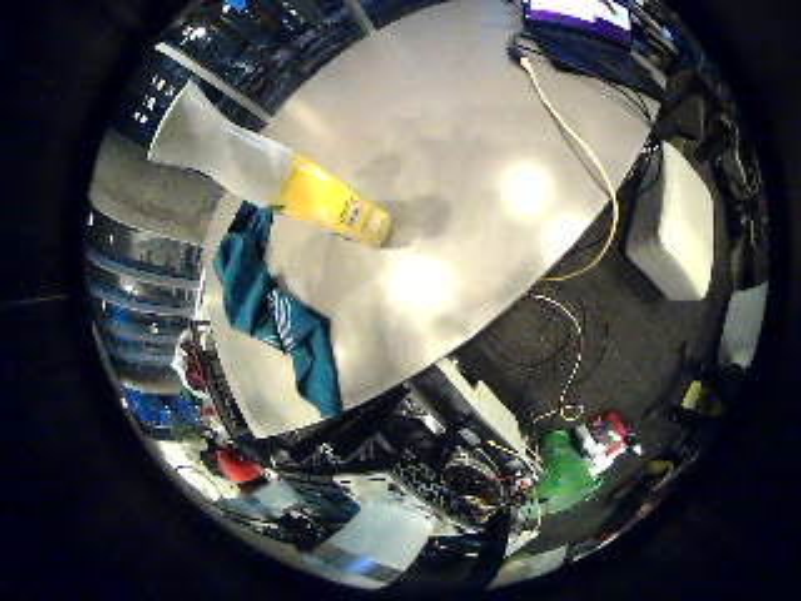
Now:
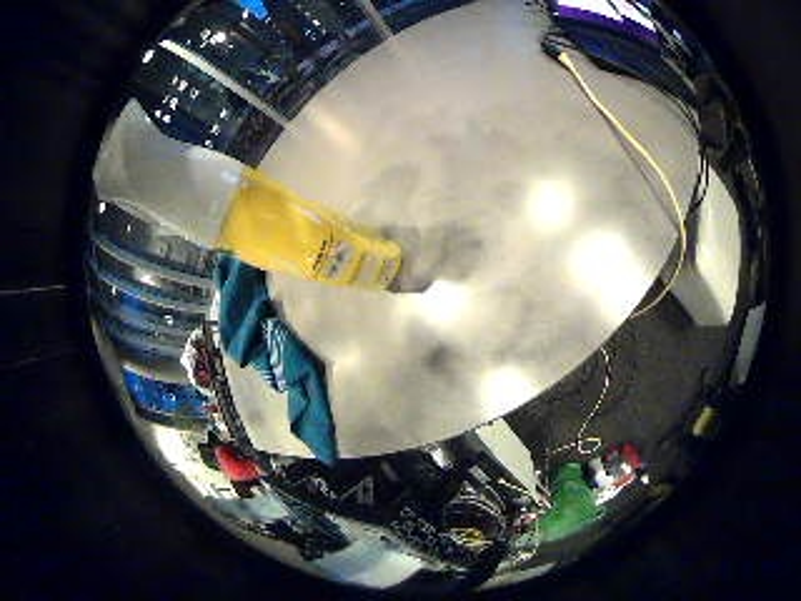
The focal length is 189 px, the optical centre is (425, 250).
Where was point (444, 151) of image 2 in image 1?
[420, 142]
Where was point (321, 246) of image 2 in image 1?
[344, 203]
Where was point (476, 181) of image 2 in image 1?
[444, 164]
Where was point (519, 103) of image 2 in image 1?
[480, 103]
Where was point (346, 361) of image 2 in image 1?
[348, 311]
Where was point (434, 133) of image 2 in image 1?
[412, 128]
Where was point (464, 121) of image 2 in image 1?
[436, 117]
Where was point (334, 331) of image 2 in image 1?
[336, 288]
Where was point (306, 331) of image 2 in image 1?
[310, 294]
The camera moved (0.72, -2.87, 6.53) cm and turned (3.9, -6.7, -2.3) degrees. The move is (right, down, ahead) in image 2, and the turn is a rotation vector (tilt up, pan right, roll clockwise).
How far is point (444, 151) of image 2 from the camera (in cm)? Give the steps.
In image 1: (420, 142)
Lens distortion: too large to triangulate
Depth by eye ≈ 20.5 cm
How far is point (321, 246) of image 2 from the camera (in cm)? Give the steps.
In image 1: (344, 203)
Lens distortion: too large to triangulate
Depth by eye ≈ 9.2 cm
